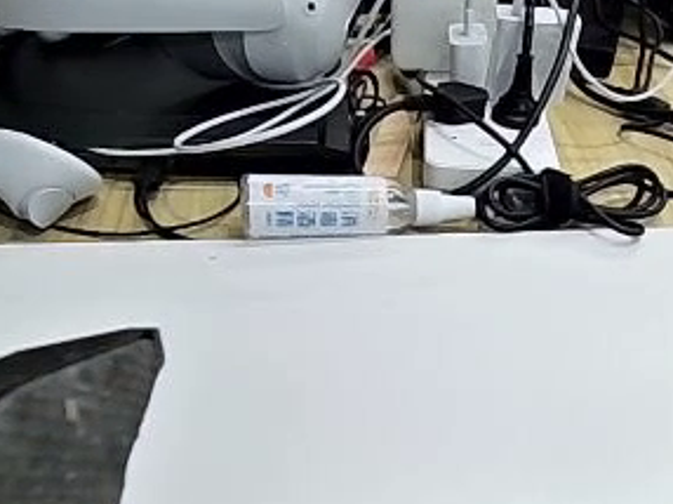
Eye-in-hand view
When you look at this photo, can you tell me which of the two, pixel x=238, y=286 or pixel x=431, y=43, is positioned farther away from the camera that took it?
Pixel x=431, y=43 is the farther one.
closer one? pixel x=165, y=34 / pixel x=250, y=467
The closer one is pixel x=250, y=467.
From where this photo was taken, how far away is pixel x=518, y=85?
That's 49.4 cm.
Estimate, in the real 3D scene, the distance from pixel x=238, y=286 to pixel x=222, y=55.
Just about 17.9 cm.
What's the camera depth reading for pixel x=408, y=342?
Somewhere near 35.7 cm.
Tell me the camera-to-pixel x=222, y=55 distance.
The camera is 49.8 cm from pixel x=222, y=55.
